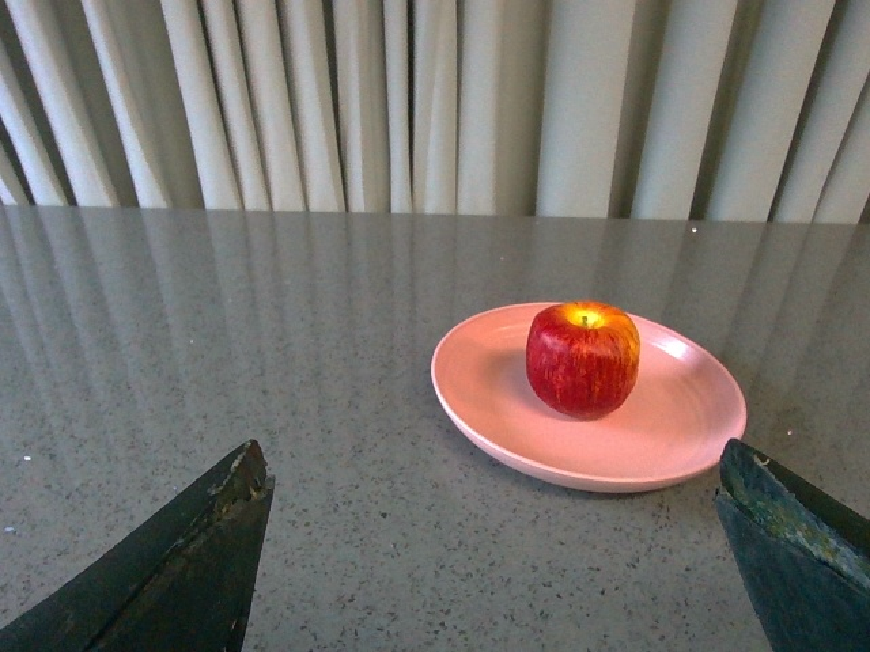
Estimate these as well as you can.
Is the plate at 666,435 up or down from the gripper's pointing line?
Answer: down
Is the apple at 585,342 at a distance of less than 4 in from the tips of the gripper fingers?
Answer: nope
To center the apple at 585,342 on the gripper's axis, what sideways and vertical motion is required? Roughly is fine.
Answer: 8 cm to the right, 9 cm down
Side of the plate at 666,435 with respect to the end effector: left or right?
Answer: right
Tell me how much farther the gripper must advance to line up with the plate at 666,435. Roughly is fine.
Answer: 18 cm
